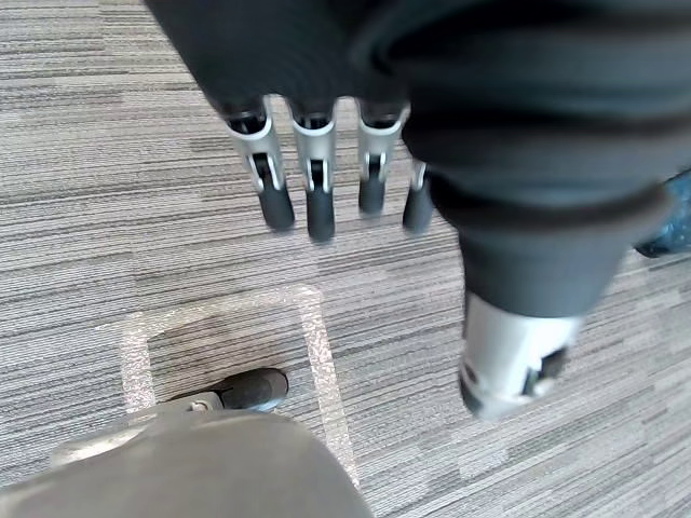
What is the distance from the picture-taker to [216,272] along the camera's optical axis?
54.9 centimetres

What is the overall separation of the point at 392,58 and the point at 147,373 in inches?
22.92

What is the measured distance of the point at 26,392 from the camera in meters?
0.46

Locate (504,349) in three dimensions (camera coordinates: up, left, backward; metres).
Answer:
(-0.023, -0.043, -0.093)

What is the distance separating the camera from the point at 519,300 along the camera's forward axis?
0.266 feet

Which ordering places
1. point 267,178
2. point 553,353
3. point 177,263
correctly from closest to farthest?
1. point 553,353
2. point 267,178
3. point 177,263

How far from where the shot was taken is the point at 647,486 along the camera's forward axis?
0.73 m

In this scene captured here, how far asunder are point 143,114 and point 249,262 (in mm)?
312

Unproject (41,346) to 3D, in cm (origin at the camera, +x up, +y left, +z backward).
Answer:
(-11.7, 45.8, -47.0)

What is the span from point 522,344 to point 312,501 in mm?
100

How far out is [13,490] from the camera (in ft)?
0.38

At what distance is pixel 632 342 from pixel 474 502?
1.805 feet

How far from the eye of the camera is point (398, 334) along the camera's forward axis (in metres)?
0.62

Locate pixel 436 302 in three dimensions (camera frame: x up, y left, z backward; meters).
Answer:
(-0.072, -0.164, -0.658)

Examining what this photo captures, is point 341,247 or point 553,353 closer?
point 553,353

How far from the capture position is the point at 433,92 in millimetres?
62

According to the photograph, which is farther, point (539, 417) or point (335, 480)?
point (539, 417)

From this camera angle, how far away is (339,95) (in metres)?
0.07

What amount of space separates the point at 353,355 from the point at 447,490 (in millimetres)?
301

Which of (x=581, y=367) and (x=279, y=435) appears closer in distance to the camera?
(x=279, y=435)

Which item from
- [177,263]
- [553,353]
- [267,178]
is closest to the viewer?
[553,353]

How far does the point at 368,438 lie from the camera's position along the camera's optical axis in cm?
57.1

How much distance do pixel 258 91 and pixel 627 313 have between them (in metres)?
1.02
